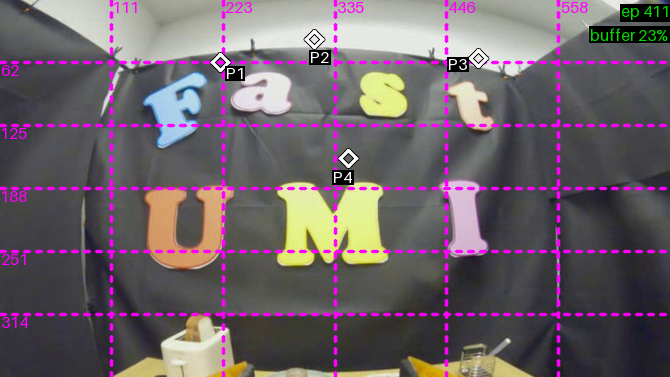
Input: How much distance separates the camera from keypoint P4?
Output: ~106.5 centimetres
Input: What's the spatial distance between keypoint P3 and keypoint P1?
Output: ~130.4 centimetres
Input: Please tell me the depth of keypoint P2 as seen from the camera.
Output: ~140.5 centimetres
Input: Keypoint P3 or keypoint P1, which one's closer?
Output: Keypoint P1
